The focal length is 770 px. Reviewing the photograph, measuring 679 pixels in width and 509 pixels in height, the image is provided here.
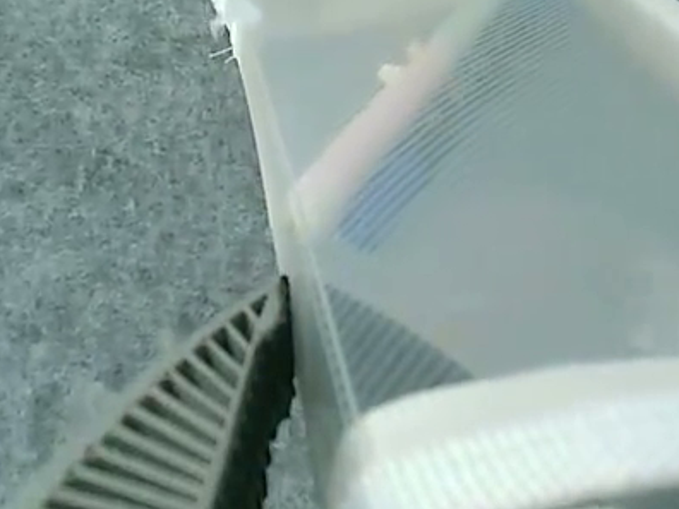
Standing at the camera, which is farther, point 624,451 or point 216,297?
point 216,297

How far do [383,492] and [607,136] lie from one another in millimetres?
166

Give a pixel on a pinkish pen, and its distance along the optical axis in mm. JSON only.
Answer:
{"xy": [381, 129], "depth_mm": 224}

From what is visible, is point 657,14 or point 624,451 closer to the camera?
point 624,451

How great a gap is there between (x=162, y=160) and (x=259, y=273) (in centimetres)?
4.7

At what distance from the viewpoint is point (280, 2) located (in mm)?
242

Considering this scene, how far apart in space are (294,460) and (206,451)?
15.8 centimetres

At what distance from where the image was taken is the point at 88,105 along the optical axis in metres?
0.248

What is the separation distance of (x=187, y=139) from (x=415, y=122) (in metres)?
0.074

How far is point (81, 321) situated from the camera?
0.251 m

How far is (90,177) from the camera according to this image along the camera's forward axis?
24.9cm

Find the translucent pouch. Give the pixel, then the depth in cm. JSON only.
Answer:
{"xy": [570, 215], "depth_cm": 21.8}

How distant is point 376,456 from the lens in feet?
0.296

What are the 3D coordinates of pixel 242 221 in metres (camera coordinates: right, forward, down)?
(-0.031, 0.247, -0.010)

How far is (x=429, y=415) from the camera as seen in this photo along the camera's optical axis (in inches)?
3.73

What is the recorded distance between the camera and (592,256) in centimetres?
21.4

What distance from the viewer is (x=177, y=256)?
0.248m

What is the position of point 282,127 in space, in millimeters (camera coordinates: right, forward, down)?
(-17, 225, -37)
